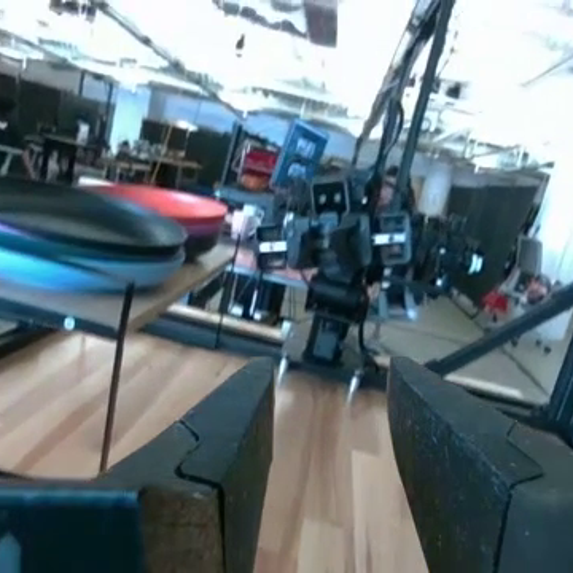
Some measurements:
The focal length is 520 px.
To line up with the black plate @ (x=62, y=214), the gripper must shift left.
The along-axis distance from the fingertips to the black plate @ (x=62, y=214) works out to 37.6 cm.
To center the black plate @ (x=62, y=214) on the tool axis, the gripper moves 22.4 cm to the left and 4.0 cm down.
